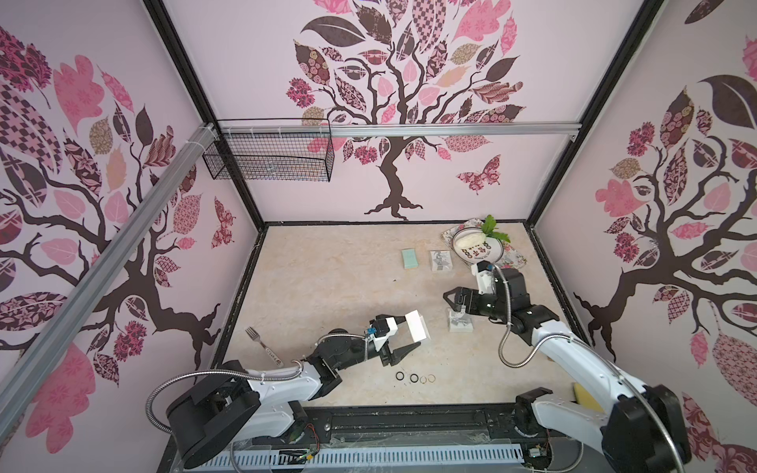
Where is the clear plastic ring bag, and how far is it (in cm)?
(441, 261), 105.6 cm
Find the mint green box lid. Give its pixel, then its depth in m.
(409, 260), 1.074 m
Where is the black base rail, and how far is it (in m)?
(472, 424), 0.763 m
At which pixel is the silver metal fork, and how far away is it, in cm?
(254, 334), 91.2 cm
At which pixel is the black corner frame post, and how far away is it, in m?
(578, 143), 0.964 m
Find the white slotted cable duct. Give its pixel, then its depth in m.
(269, 459), 0.710 m
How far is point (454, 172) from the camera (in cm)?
110.4
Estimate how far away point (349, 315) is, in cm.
96.5
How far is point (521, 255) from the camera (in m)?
1.107
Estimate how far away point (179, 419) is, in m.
0.427
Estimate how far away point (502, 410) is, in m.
0.769
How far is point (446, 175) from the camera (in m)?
1.119
